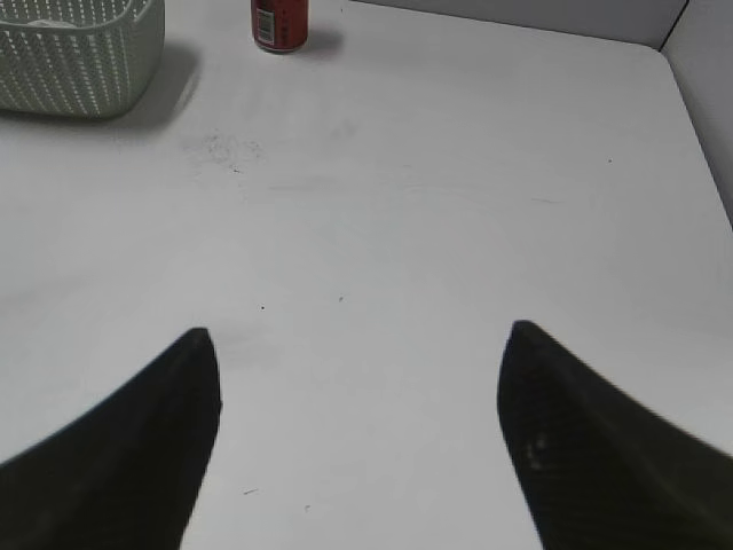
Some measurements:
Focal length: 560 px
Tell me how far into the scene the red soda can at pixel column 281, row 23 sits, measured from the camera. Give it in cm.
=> About 52.3 cm.
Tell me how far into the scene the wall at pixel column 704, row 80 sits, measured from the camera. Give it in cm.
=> About 54.0 cm.
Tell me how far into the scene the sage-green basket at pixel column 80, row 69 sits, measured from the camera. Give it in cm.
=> About 41.7 cm.
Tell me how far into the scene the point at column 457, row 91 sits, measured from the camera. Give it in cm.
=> About 53.5 cm.
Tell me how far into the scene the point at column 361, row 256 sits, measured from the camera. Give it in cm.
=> About 40.1 cm.
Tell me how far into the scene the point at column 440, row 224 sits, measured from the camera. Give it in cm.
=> About 42.7 cm.
